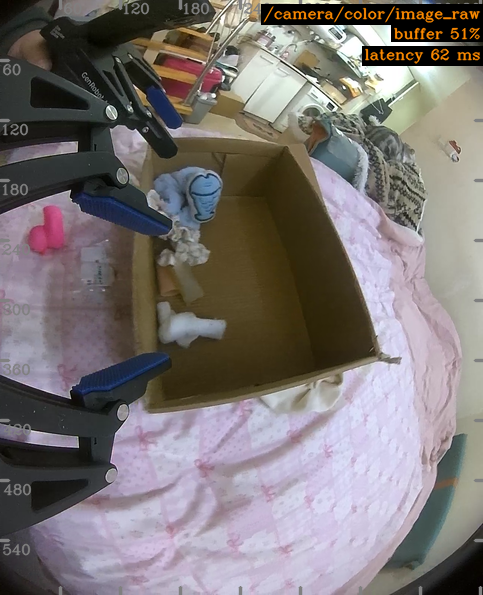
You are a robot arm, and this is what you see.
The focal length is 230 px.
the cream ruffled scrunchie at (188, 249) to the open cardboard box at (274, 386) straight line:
0.168 metres
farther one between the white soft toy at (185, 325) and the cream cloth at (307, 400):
The cream cloth
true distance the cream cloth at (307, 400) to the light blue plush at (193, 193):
0.291 metres
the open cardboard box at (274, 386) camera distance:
0.139 metres
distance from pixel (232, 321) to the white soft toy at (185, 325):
0.060 metres
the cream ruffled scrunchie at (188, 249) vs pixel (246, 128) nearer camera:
The cream ruffled scrunchie at (188, 249)
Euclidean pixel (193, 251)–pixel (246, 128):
2.283 metres
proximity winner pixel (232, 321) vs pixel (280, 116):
Pixel (232, 321)
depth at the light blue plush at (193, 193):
0.242 metres
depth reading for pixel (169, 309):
0.234 metres
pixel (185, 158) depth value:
0.254 metres
